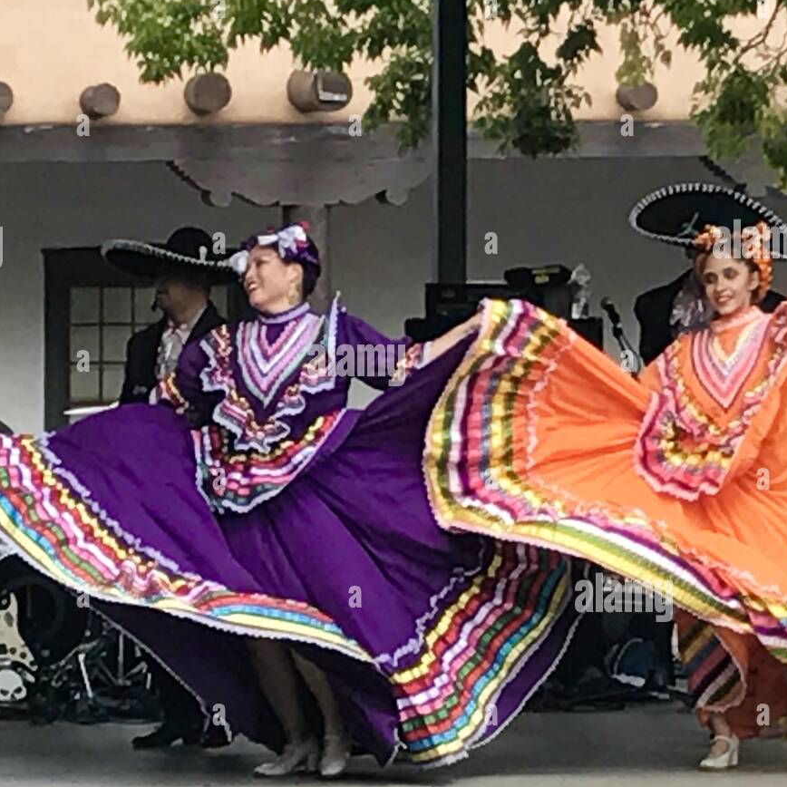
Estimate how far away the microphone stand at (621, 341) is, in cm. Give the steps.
Edges: (604, 298), (635, 375)
Actual size ≈ 29.3 cm
Apparent size = sqrt((635 - 604)^2 + (375 - 298)^2) = 83 px
Focal length ≈ 2800 px
Depth = focal length * actual size / apparent size = 2800 * 29.3 / 83 = 988.4 cm
